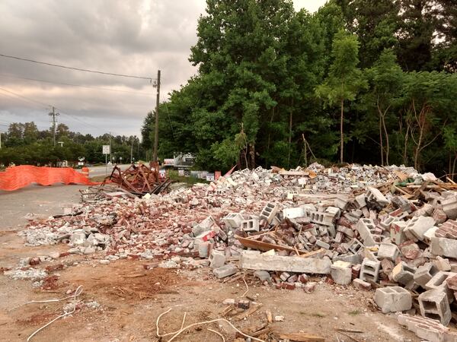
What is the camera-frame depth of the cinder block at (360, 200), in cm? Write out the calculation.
Edges: (361, 194), (361, 208)
Real size parallel to the image plane ≈ 32.7 cm
Apparent size = 208 − 194 = 14 px
Focal length ≈ 340 px
Distance from the camera = focal length × real size / apparent size = 340 × 32.7 / 14 = 794.1 cm
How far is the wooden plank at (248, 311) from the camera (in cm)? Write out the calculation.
Edges: (238, 320), (259, 303)
Real size parallel to the image plane ≈ 36.1 cm
Apparent size = √((259 − 238)² + (320 − 303)²) = 27 px
Distance from the camera = focal length × real size / apparent size = 340 × 36.1 / 27 = 454.6 cm
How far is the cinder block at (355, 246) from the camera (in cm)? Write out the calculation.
Edges: (350, 241), (360, 251)
Real size parallel to the image plane ≈ 29.8 cm
Apparent size = √((360 − 350)² + (251 − 241)²) = 14 px
Distance from the camera = focal length × real size / apparent size = 340 × 29.8 / 14 = 723.7 cm
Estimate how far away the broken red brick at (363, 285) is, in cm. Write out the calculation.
Edges: (352, 280), (371, 288)
Real size parallel to the image plane ≈ 32.7 cm
Apparent size = √((371 − 352)² + (288 − 280)²) = 21 px
Distance from the camera = focal length × real size / apparent size = 340 × 32.7 / 21 = 529.4 cm
